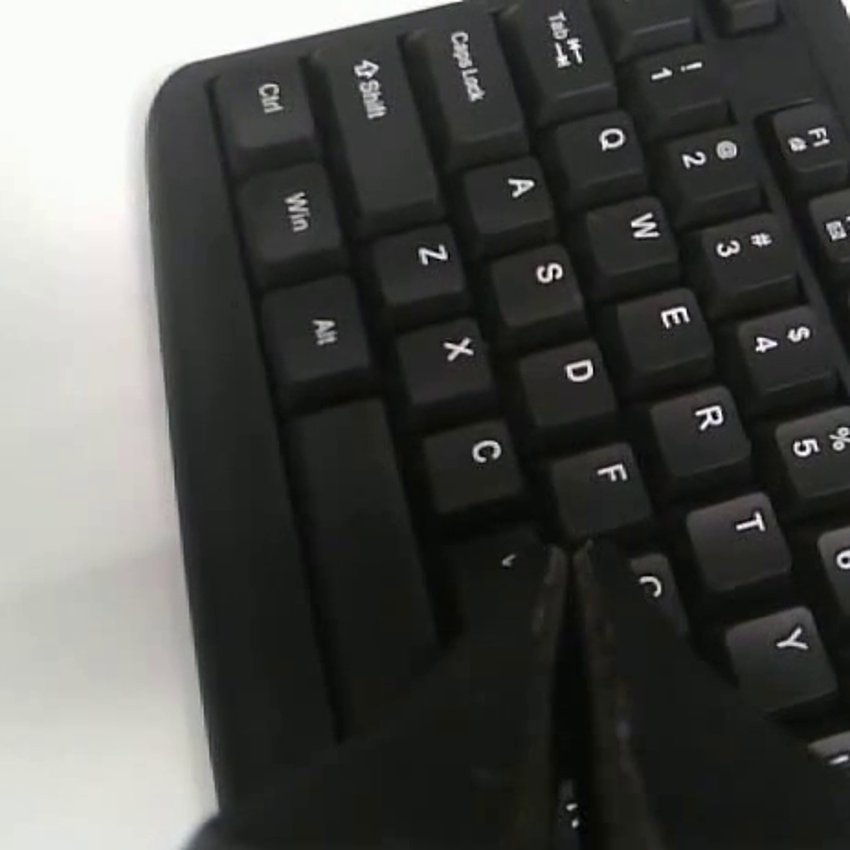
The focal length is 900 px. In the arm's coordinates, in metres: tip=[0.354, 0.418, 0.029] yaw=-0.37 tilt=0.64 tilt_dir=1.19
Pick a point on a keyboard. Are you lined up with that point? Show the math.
Keyboard: pixel (524, 274)
Where the gripper would land if lowered straight down: (563, 659)
Gap right in the picture ~ -0.008 m
Gap up in the picture ~ 0.065 m
Picture right, in the arm's axes = (cos(yaw), sin(yaw)) = (cos(-0.37), sin(-0.37)) = (0.932, -0.362)
Picture up, in the arm's axes = (-sin(yaw), cos(yaw)) = (0.362, 0.932)
Move = gap right * picture right + gap up * picture up = -0.008 * (0.932, -0.362) + 0.065 * (0.362, 0.932) = (0.016, 0.063) m
Target = tip + move = (0.354, 0.418) + (0.016, 0.063) = (0.370, 0.481) m
Distance to move = sqrt(0.016**2 + 0.063**2) = 0.065 m
Lined up (within 0.02 m)? 0.065 >= 0.02, so no
